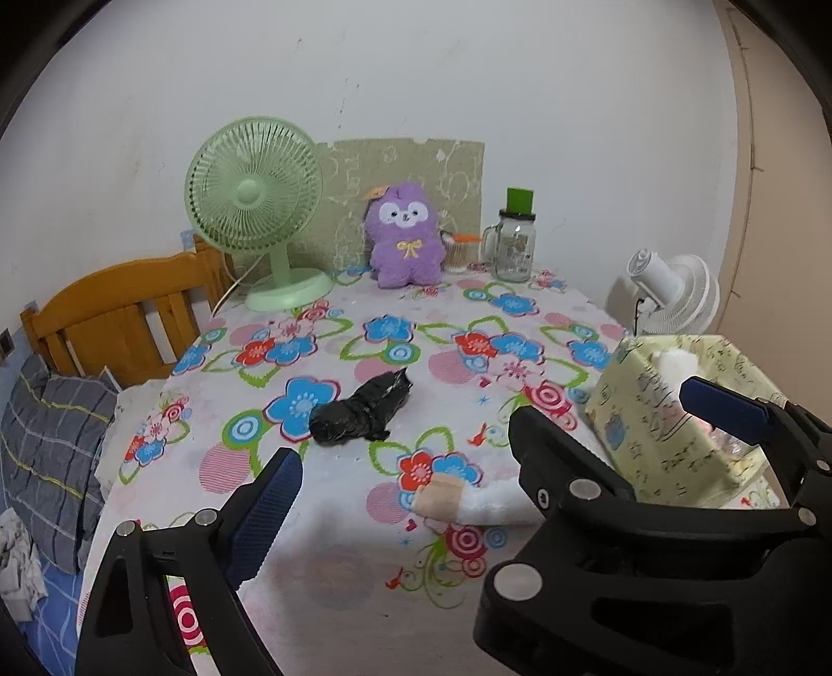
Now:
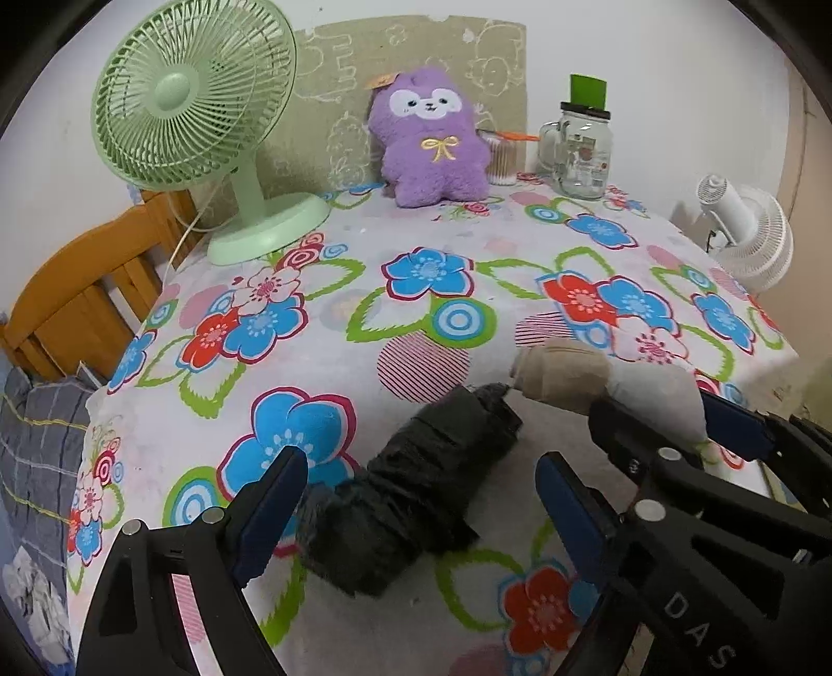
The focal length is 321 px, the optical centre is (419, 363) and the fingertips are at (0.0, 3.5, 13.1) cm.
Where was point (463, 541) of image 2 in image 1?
[383, 436]
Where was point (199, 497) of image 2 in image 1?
[250, 422]
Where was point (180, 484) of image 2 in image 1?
[236, 417]
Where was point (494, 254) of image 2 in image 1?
[431, 320]
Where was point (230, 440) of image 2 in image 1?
[272, 397]
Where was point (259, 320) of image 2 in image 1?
[288, 346]
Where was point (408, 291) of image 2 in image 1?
[376, 338]
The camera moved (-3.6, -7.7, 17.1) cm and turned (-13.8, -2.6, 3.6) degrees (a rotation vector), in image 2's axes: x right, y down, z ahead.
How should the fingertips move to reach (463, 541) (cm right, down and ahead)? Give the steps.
In image 1: (383, 436)
Lens distortion: too large to triangulate
Depth by eye ≈ 11.9 cm
Right of the camera ≈ 1.8 cm
Down from the camera ≈ 7.5 cm
Offset = (right, down, depth) − fingertips = (1.8, 7.5, 11.9) − (0.0, 3.5, 13.1) = (1.8, 4.0, -1.2) cm
Would closing now pinch that exact spot? no
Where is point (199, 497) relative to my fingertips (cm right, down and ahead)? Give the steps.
In image 1: (250, 422)
Lens distortion: too large to triangulate
Depth by eye ≈ 13.6 cm
Right of the camera ≈ -12.2 cm
Down from the camera ≈ 7.5 cm
Offset = (right, down, depth) − fingertips = (-12.2, 7.5, 13.6) − (0.0, 3.5, 13.1) = (-12.2, 4.0, 0.5) cm
Would closing now pinch that exact spot? no
